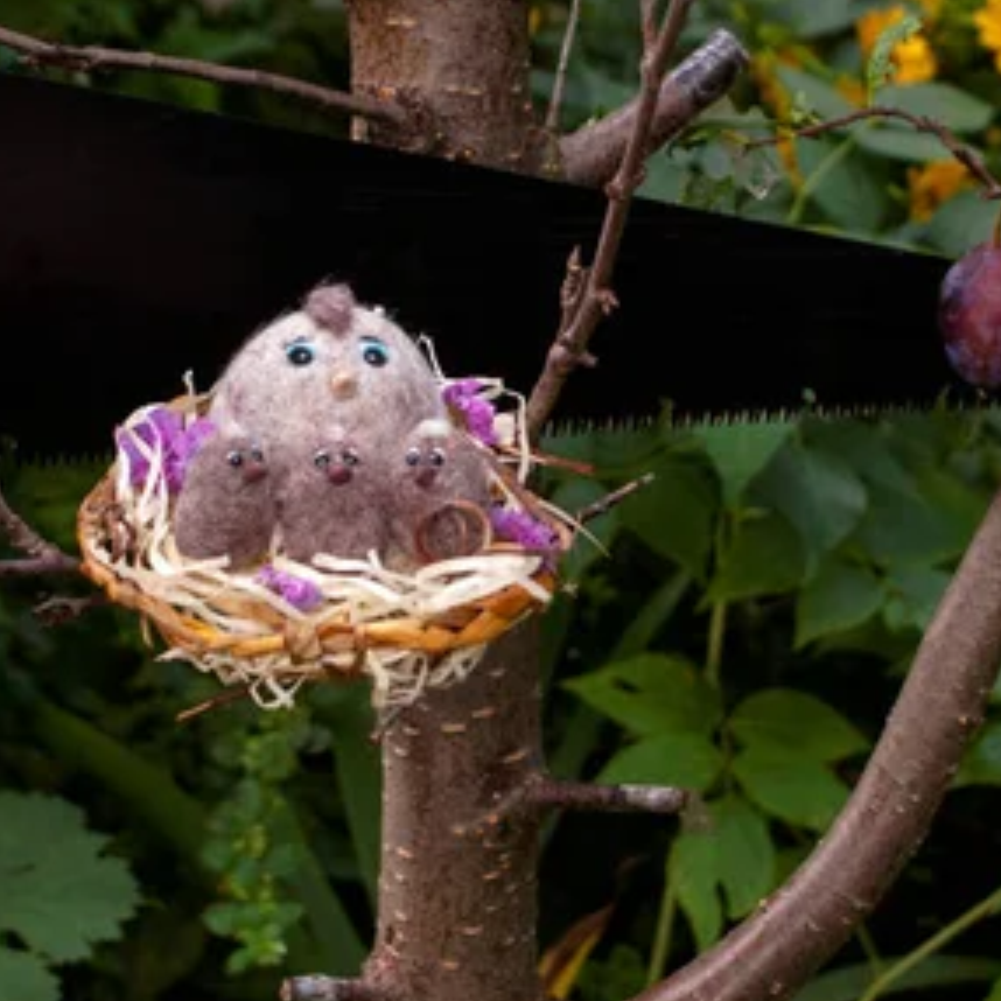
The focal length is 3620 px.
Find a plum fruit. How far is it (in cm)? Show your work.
Location: (992, 316)
Opposite edges: (992, 386), (995, 243)
Size in pixels = √((995 - 992)² + (386 - 243)²) = 143 px
Real size ≈ 4.0 cm
Depth = focal length × real size / size in pixels = 3620 × 4.0 / 143 = 101.3 cm
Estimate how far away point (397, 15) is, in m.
0.960
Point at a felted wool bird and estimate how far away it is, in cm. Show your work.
Location: (330, 418)
Opposite edges: (327, 285), (337, 554)
Size in pixels = √((337 - 327)² + (554 - 285)²) = 269 px
Real size ≈ 6.2 cm
Depth = focal length × real size / size in pixels = 3620 × 6.2 / 269 = 83.4 cm
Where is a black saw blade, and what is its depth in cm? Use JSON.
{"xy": [243, 229], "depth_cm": 99.3}
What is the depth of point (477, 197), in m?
0.977
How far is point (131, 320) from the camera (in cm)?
99.9
